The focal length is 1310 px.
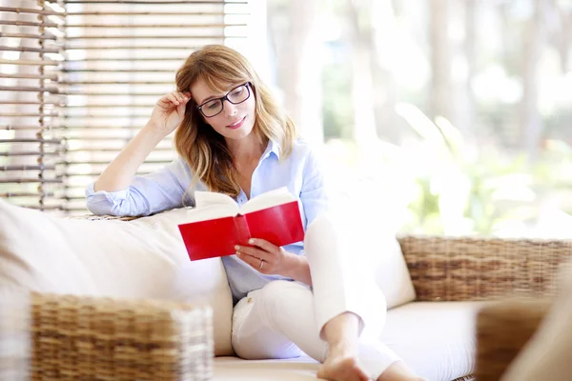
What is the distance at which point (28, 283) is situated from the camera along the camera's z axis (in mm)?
3099

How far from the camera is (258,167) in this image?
4326 mm

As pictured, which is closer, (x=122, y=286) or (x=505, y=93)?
(x=122, y=286)

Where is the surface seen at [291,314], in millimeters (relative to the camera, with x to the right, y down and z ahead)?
(14, 340, 3564)

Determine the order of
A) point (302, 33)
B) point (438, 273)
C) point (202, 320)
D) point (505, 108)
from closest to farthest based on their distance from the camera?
point (202, 320), point (438, 273), point (302, 33), point (505, 108)

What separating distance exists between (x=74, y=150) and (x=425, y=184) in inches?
134

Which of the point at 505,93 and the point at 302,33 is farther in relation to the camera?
the point at 505,93

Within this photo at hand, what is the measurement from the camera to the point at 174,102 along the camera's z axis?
14.3 ft

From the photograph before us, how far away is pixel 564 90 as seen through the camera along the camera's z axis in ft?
49.7

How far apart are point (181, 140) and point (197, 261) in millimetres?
726

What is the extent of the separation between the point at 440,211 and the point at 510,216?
18.9 inches

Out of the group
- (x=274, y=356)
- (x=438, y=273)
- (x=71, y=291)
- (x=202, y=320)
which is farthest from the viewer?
(x=438, y=273)

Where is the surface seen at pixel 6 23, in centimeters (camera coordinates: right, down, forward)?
(-112, -67, 521)

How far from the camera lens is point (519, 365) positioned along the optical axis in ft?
6.90

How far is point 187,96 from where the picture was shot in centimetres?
439

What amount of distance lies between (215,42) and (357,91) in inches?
378

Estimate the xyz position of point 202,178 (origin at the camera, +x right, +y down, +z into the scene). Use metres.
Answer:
(-0.28, -0.04, 4.34)

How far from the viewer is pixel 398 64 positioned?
1730 cm

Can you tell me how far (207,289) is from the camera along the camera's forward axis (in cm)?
393

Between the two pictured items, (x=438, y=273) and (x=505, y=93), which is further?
(x=505, y=93)

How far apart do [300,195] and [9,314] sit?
2352 millimetres

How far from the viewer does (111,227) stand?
3.76 metres

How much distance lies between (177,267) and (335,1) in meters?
14.4
